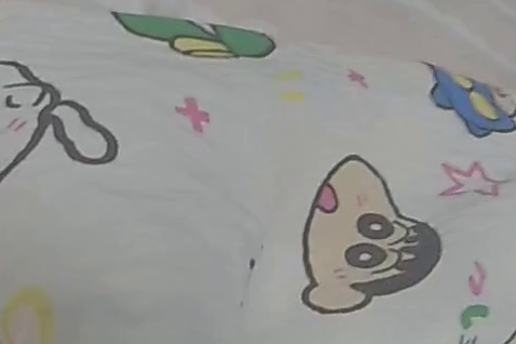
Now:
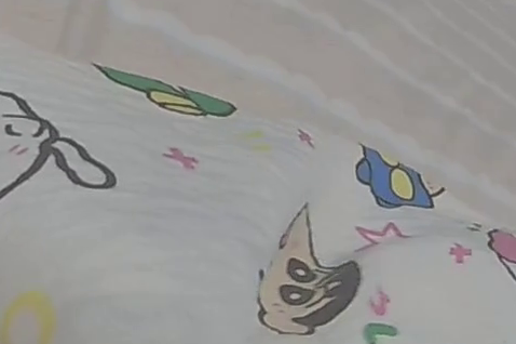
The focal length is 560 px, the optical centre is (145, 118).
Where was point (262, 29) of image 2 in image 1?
[363, 28]
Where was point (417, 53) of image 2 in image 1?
[507, 31]
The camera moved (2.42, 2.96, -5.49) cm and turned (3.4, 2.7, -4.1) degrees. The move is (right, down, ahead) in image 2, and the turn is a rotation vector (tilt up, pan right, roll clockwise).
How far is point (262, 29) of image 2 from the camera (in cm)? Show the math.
In image 1: (363, 28)
Lens distortion: too large to triangulate
Estimated depth ≈ 30.3 cm
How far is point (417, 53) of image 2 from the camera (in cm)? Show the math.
In image 1: (507, 31)
Lens distortion: too large to triangulate
Estimated depth ≈ 42.0 cm
